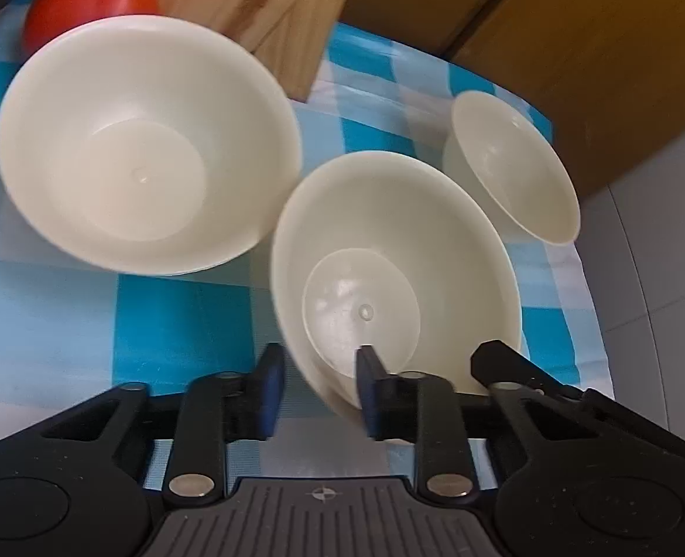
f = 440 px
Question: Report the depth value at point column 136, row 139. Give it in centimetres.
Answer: 16.8

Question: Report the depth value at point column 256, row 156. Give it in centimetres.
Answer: 16.9

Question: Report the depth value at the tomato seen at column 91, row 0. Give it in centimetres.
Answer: 13.2

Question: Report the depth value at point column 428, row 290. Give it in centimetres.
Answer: 18.5

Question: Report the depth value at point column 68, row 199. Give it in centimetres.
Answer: 14.7

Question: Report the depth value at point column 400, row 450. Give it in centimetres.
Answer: 18.3

